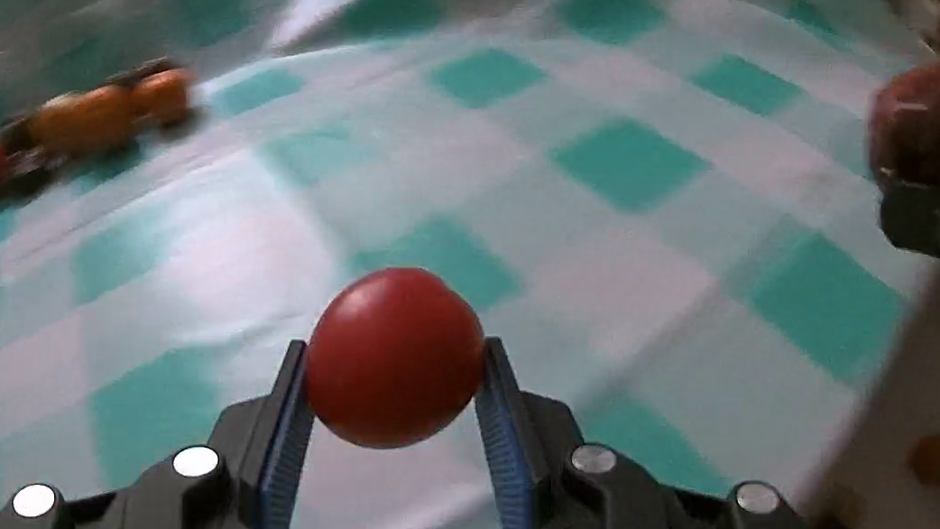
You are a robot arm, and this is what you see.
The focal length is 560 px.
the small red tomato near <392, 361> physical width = 33 millimetres
